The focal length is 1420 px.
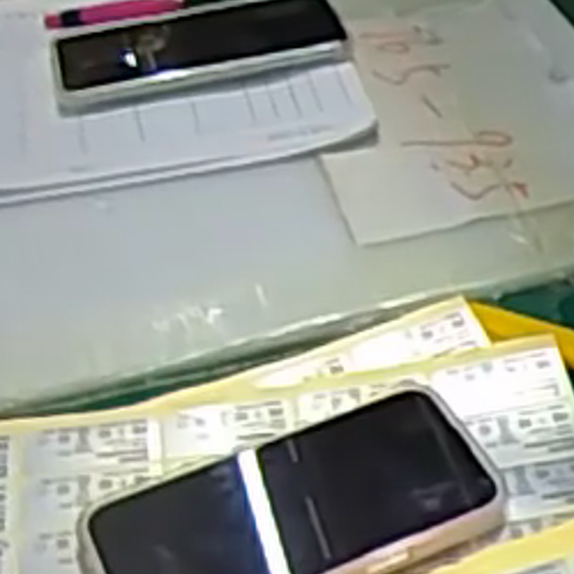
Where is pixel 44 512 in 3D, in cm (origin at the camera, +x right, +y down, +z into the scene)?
(-9.3, 8.6, 55.4)

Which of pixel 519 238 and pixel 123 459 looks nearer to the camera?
pixel 123 459

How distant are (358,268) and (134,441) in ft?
0.437

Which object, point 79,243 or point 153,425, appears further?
point 79,243

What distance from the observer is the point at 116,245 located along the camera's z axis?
0.678 metres

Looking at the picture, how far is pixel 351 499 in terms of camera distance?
536mm

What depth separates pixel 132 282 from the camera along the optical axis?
65.1cm

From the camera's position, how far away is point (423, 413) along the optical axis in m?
0.563

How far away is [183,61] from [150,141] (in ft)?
0.275

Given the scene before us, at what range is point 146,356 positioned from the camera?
0.605 m

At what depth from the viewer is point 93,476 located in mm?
564

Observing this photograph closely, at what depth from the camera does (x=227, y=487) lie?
54.9cm

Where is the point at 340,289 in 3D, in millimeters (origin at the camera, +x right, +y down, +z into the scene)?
(24, 1, 630)

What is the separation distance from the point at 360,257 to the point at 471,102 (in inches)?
5.65

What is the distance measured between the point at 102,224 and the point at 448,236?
0.552 ft

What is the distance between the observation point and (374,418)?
56.5 centimetres

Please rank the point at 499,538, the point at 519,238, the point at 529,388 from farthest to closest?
1. the point at 519,238
2. the point at 529,388
3. the point at 499,538

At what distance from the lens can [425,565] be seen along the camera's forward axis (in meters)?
0.516

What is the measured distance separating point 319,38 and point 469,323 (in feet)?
0.809

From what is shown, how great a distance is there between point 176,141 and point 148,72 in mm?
72

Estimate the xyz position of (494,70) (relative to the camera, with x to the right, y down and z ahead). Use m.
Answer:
(0.114, -0.119, 0.769)

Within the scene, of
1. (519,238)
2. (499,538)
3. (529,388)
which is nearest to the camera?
(499,538)
